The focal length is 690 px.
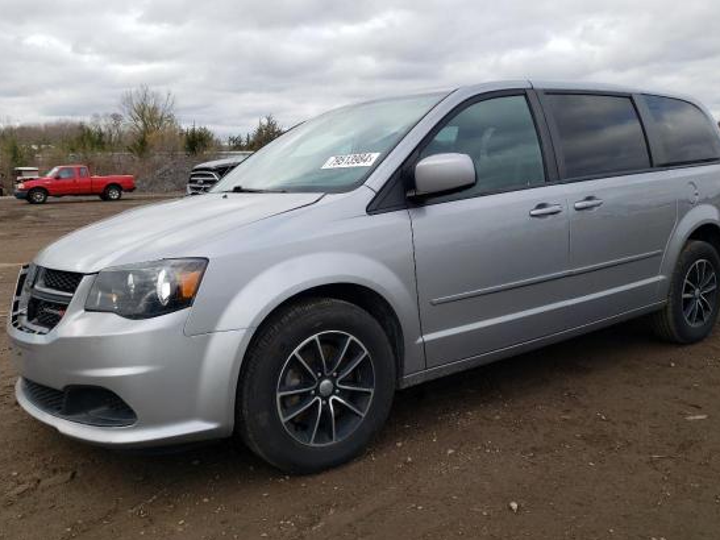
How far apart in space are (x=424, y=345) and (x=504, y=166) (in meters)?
1.09

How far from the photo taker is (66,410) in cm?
287

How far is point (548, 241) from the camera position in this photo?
3.73m

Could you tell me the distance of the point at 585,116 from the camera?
4.17m

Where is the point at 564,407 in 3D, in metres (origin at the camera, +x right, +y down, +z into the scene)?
(1.12, 0.75, 3.75)

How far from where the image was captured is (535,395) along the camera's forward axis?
3.94 m

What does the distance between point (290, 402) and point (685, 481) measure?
1708mm

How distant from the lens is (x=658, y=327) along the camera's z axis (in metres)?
4.77

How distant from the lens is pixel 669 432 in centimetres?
339

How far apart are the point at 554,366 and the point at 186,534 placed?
8.81 feet

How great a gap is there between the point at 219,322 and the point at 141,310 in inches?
11.8

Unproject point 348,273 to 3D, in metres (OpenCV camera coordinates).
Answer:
(-0.05, 0.01, 3.03)

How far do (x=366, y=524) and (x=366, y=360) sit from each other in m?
0.75

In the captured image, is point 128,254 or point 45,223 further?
point 45,223

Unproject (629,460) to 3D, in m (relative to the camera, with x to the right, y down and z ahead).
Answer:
(1.22, 0.86, 3.09)

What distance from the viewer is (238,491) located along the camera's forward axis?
2.95 meters

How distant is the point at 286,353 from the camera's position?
2.89 m

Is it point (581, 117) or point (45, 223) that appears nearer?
point (581, 117)

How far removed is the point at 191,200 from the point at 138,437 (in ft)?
5.03

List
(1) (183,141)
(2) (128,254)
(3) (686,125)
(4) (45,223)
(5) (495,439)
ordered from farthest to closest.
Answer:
(1) (183,141), (4) (45,223), (3) (686,125), (5) (495,439), (2) (128,254)

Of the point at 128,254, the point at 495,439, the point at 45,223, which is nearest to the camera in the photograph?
the point at 128,254

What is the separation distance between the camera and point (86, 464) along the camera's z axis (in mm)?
3278
